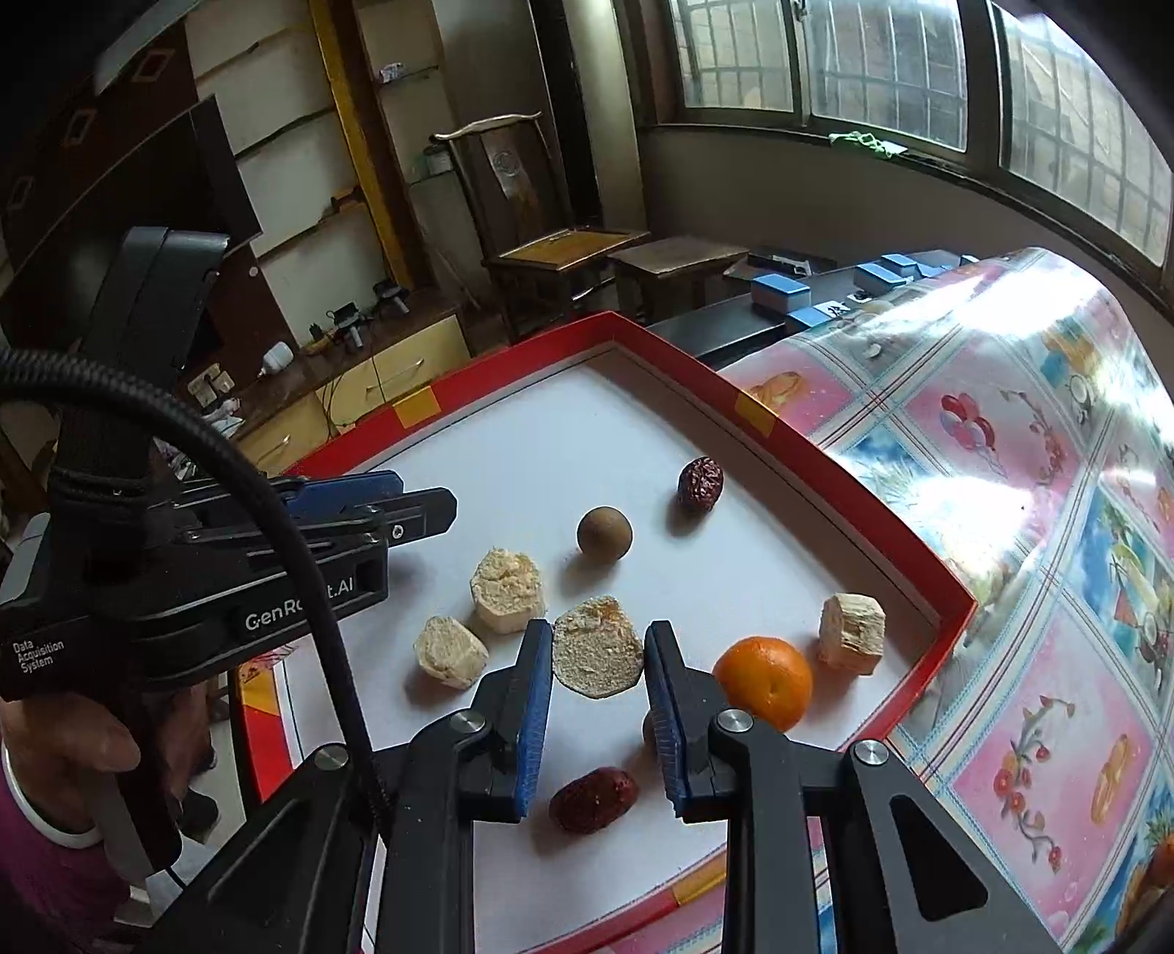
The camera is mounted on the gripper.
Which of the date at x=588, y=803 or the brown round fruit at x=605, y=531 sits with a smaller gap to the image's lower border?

the date

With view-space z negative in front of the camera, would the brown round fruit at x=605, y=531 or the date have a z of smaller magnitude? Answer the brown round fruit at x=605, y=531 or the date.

the date

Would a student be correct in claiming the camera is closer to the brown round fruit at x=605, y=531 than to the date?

no

